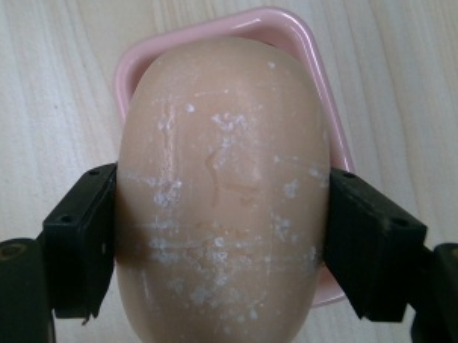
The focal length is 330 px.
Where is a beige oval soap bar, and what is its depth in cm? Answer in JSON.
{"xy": [222, 166], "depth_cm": 7.2}
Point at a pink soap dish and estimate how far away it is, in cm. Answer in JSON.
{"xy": [268, 24], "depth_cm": 13.4}
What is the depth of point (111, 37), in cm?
17.0
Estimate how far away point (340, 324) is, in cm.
15.9
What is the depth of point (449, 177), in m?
0.160
